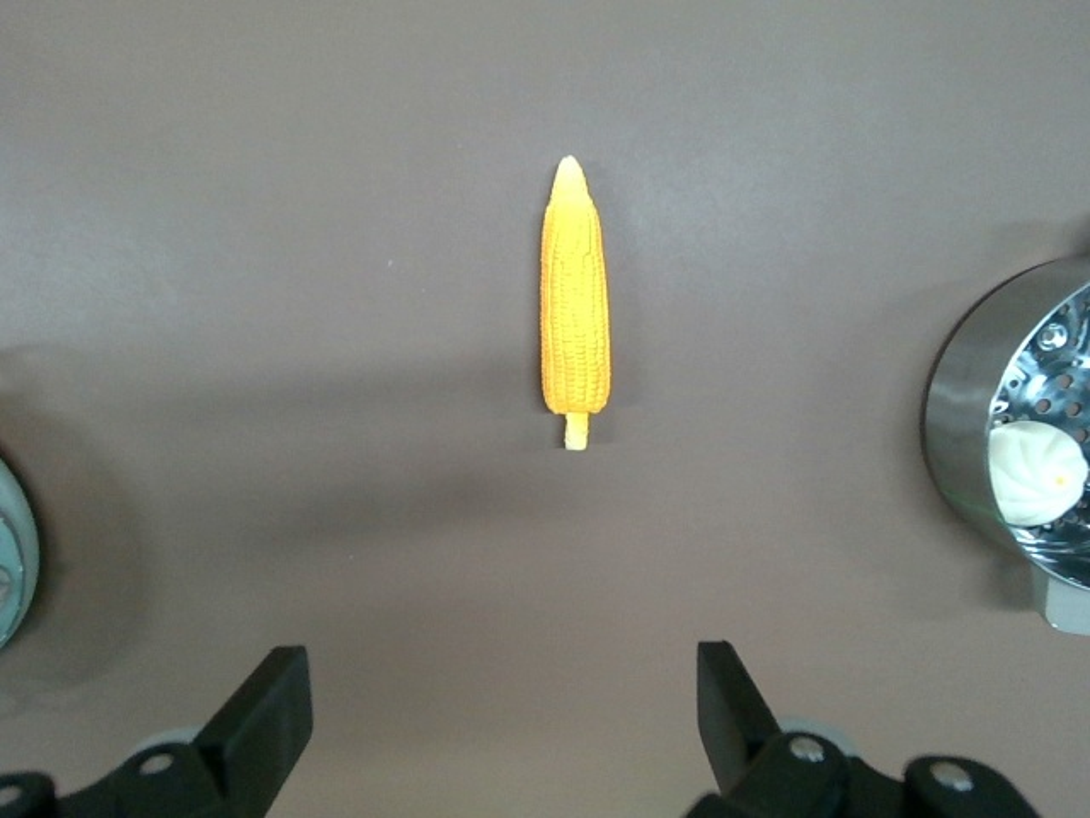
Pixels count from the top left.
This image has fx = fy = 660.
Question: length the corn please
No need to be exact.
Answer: ~8 in

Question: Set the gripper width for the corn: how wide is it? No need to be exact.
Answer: ~2 in

